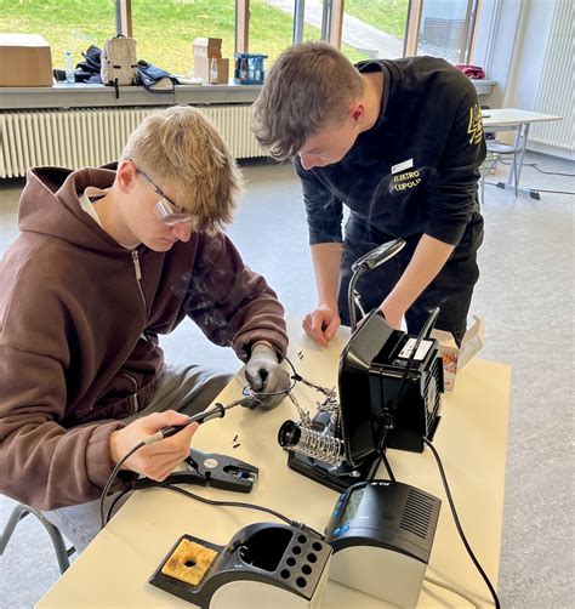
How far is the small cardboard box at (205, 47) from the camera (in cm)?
508.6
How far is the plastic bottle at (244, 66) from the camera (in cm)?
537.5
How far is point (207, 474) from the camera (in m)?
0.96
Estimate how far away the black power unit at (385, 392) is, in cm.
87.4
